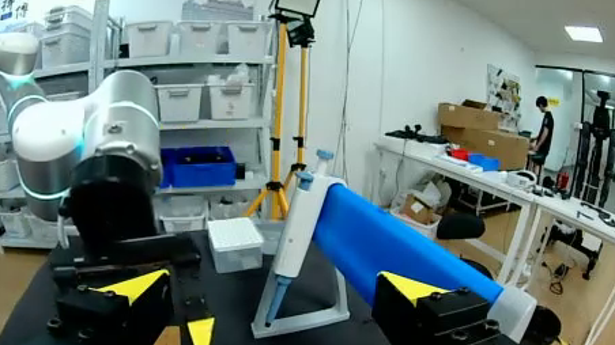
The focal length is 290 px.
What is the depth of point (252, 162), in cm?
245.2
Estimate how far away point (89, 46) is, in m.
1.619
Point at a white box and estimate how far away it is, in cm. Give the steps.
Pixel: (234, 242)
Opposite edges: (211, 247), (263, 240)
Span in pixels = sqrt((263 - 211)^2 + (247 - 240)^2) = 52 px
Real span ≈ 10.6 cm
Depth = focal length * real span / span in pixels = 290 * 10.6 / 52 = 59.1 cm
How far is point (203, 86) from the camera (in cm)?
161.2
